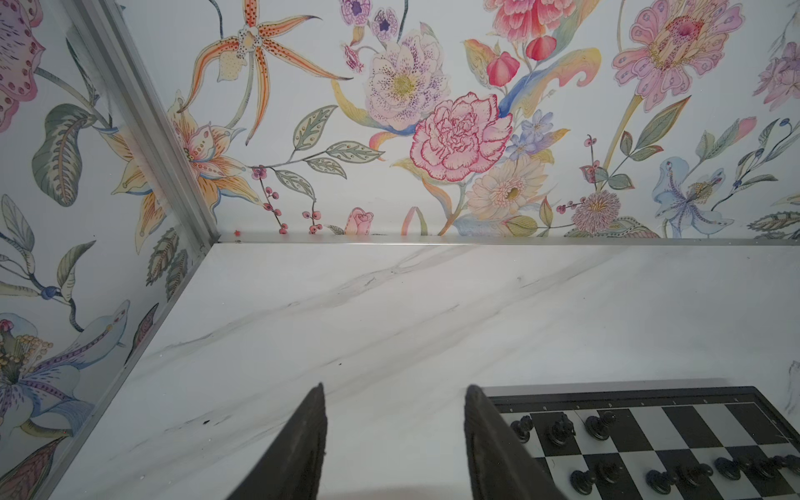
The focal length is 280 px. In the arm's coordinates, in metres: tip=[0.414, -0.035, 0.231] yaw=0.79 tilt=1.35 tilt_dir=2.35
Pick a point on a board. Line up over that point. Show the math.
Board: at (692, 432)
Spot straight below the gripper: below the picture
Gap right in the picture ≈ 0.304 m
Gap up in the picture ≈ 0.059 m
Picture right, in the arm's axes = (cos(yaw), sin(yaw)) = (cos(0.79), sin(0.79)) = (0.704, 0.710)
Picture up, in the arm's axes = (-sin(yaw), cos(yaw)) = (-0.710, 0.704)
Move = gap right × picture right + gap up × picture up = 0.304 × (0.704, 0.710) + 0.059 × (-0.710, 0.704) = (0.172, 0.257) m
Target = tip + move = (0.414, -0.035) + (0.172, 0.257) = (0.586, 0.222) m
Distance to move = √(0.172² + 0.257²) = 0.309 m
Lined up already (within 0.02 m)? 0.309 ≥ 0.02, so no
